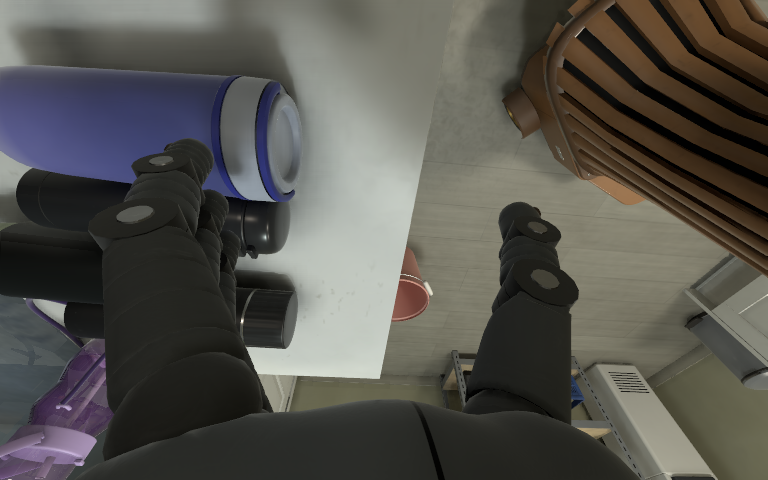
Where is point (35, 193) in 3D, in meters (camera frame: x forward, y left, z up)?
(0.209, 0.268, 0.036)

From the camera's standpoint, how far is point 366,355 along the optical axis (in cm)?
46.5

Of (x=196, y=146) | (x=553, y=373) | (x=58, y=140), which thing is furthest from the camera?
(x=58, y=140)

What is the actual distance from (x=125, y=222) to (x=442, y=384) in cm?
232.8

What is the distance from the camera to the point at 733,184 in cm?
40.8

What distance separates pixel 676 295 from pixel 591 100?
5.432 feet

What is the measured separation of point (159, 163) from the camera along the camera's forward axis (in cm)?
8.7

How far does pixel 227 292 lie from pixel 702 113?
73.7 cm

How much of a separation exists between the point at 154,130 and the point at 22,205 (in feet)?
0.530

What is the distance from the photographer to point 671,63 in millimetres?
509

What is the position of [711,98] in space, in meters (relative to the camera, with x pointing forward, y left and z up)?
(0.476, -0.573, 0.247)

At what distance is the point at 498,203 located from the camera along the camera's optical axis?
3.769 ft

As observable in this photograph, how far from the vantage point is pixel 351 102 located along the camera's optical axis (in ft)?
0.711

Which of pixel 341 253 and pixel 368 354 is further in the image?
pixel 368 354

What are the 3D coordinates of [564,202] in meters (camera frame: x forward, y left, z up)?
(1.148, -0.761, 0.158)

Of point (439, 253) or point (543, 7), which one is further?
point (439, 253)

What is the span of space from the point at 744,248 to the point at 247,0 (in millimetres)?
724

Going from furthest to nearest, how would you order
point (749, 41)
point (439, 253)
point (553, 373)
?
point (439, 253) > point (749, 41) > point (553, 373)

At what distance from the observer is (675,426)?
170.1cm

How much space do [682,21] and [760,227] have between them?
0.400 meters

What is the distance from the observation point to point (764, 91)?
0.440 metres

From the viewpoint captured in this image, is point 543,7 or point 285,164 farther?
point 543,7

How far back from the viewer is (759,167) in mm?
390
